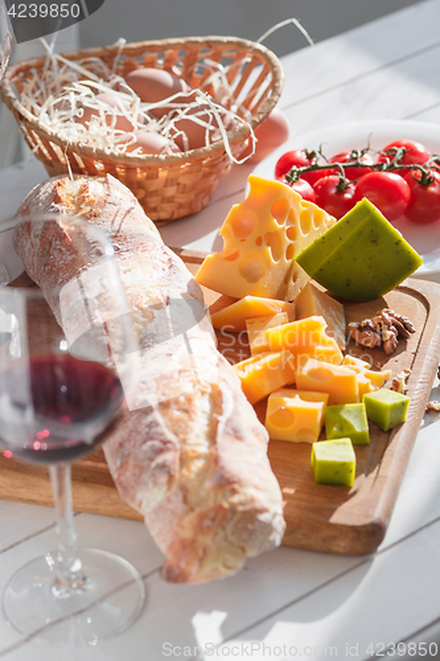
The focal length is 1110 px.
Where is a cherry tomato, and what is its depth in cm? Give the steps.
Pixel: (385, 193)
Edges: (360, 180), (408, 204)
Size in pixels = √((408 - 360)² + (204 - 180)²) = 54 px
True size ≈ 4.0 cm
Distance from the camera = focal length · true size / size in pixels = 1110 · 4.0 / 54 = 82.2 cm
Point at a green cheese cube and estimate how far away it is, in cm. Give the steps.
Pixel: (360, 255)
Edges: (296, 261), (415, 251)
Size in pixels = √((415 - 296)² + (261 - 251)²) = 119 px
True size ≈ 8.0 cm
Distance from the camera = focal length · true size / size in pixels = 1110 · 8.0 / 119 = 74.6 cm
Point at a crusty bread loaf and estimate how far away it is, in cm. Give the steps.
Pixel: (173, 398)
Edges: (82, 180), (237, 569)
Size in pixels = √((237 - 82)² + (569 - 180)²) = 419 px
True size ≈ 22.5 cm
Distance from the camera = focal length · true size / size in pixels = 1110 · 22.5 / 419 = 59.6 cm
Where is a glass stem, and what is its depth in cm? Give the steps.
Pixel: (65, 534)
Edges: (60, 462), (69, 595)
Size in pixels = √((69 - 60)² + (595 - 462)²) = 133 px
True size ≈ 7.0 cm
Distance from the camera = focal length · true size / size in pixels = 1110 · 7.0 / 133 = 58.4 cm
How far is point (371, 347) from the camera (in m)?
0.72
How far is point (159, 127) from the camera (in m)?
0.84
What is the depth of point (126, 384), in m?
0.53
